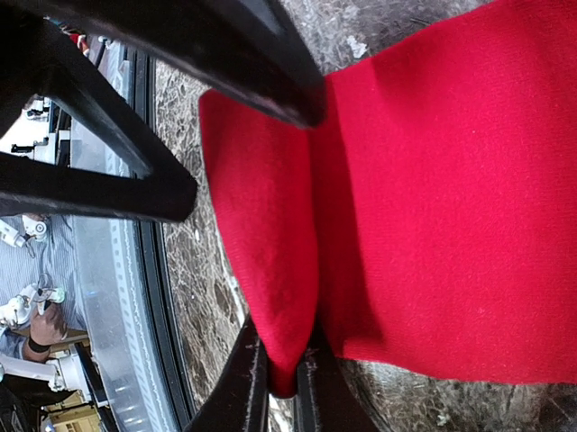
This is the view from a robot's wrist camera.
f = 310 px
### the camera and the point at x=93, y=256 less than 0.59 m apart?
yes

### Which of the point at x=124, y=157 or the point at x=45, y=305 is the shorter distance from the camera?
the point at x=124, y=157

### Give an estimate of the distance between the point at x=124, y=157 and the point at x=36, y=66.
0.040 m

